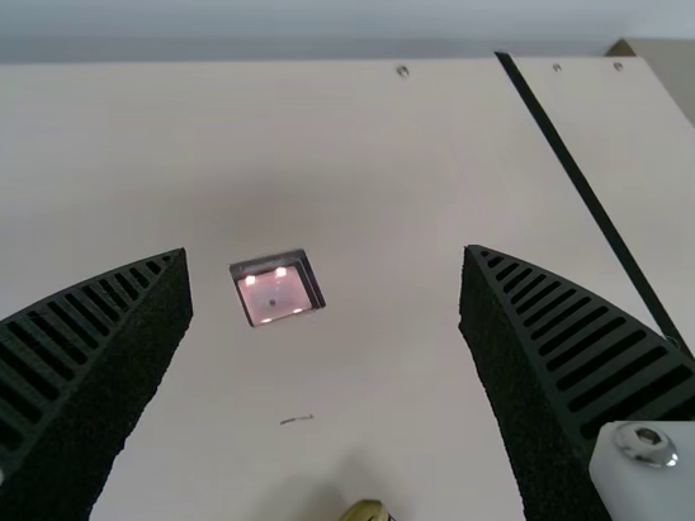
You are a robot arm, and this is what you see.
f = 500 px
### is the surface at 450,17 nearer to camera compared to the surface at 610,497
True or false?
false

### the depth at the surface at 353,479?
I'd say 33.4 cm.

### Give me the depth of the surface at 189,429.
It's 31.5 cm away.

### How big is the depth gap between the surface at 500,235 and the surface at 520,411?
by 38.7 cm

### How far is the surface at 3,178 from where the picture was taken?
I'd say 34.4 cm.

### I'd like to know the distance between the surface at 500,235 and the surface at 353,479.
Roughly 27.1 cm.

